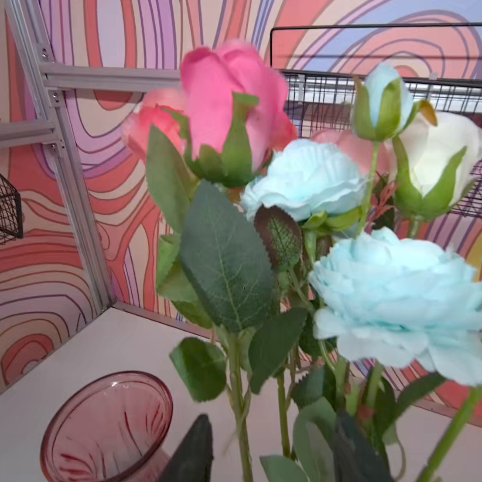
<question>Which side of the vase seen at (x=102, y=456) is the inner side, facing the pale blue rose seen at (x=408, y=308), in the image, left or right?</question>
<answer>right</answer>
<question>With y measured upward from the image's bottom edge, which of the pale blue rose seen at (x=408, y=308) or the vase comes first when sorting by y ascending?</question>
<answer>the vase</answer>
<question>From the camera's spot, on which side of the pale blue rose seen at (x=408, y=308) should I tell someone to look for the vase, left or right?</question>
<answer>left</answer>
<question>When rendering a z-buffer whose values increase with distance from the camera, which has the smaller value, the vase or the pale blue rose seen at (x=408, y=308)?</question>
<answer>the pale blue rose</answer>
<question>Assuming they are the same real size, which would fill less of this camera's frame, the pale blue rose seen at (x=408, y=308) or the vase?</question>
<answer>the vase</answer>
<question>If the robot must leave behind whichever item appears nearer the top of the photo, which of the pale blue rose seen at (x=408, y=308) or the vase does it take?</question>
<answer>the vase</answer>
